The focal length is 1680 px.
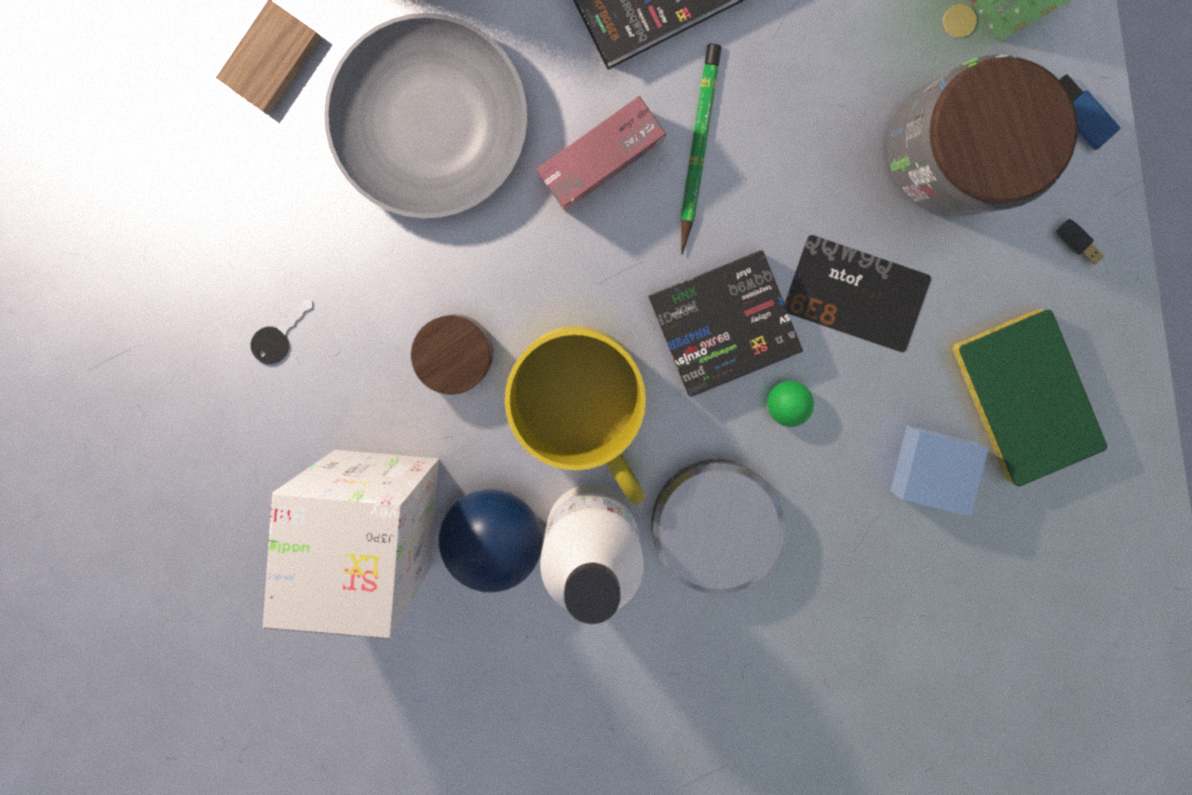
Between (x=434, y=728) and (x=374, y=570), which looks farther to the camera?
(x=434, y=728)

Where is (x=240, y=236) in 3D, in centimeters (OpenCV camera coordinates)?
(-23.2, -10.5, 109.7)

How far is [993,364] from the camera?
3.537ft

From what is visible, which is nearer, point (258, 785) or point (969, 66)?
point (969, 66)

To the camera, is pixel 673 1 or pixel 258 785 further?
pixel 258 785

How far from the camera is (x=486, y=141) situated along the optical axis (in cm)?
108.6

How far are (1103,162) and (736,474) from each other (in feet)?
1.036

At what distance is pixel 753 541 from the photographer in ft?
3.533

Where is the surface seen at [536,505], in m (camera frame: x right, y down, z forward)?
(-0.039, 0.072, 1.110)

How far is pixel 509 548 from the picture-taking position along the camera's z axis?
104.8cm

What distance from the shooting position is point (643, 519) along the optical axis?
43.74 inches

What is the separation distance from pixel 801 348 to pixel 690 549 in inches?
5.80

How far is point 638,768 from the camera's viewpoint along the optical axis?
112.3 centimetres

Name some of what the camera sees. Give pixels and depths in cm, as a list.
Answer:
- bowl [425, 115]: 108.7 cm
- plug [1079, 240]: 108.7 cm

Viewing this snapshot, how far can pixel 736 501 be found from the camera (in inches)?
42.32

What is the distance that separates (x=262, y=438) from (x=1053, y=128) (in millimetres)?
535

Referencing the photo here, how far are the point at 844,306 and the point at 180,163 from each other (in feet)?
1.456

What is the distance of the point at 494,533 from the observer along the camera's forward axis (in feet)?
3.430
